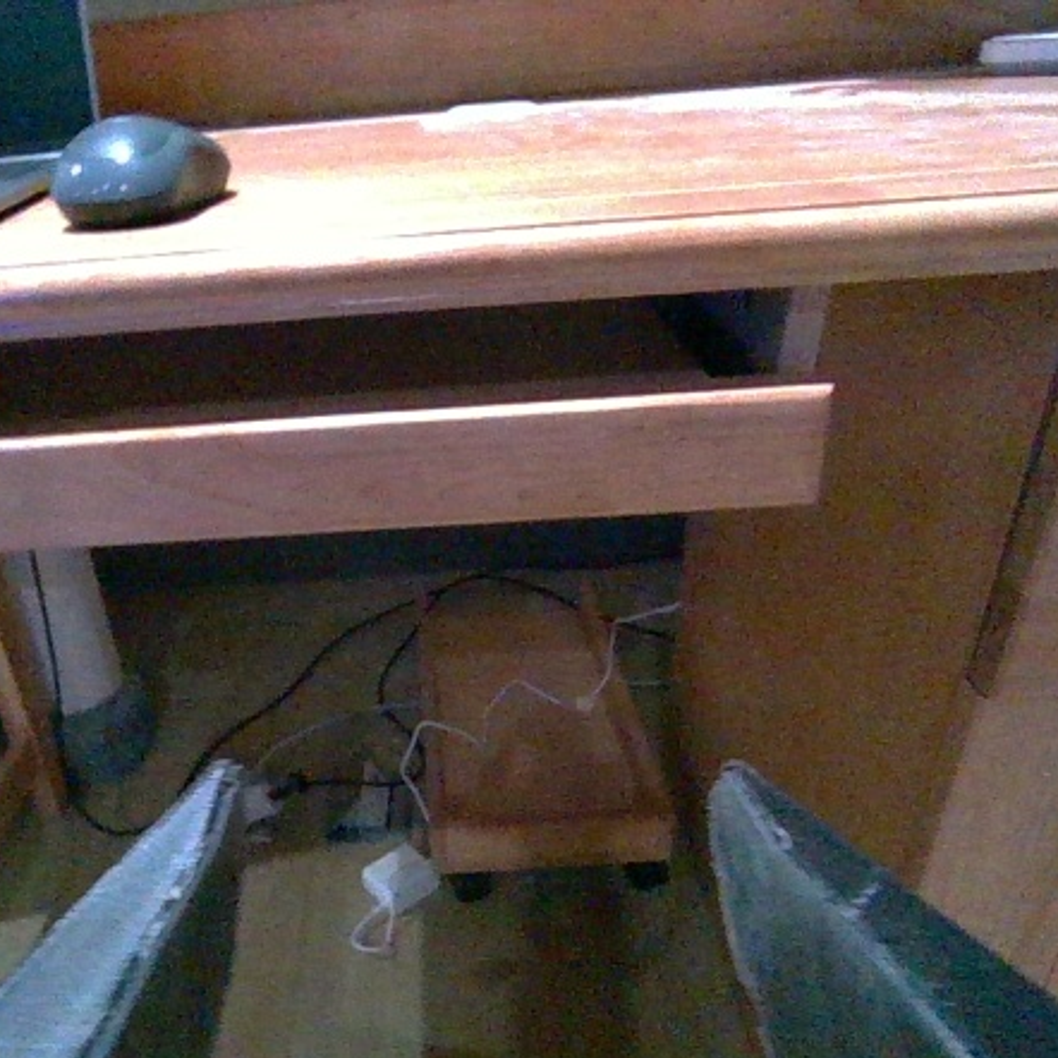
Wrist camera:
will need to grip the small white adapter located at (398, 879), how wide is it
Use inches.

2.9 inches

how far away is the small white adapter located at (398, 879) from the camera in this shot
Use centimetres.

101.5 centimetres

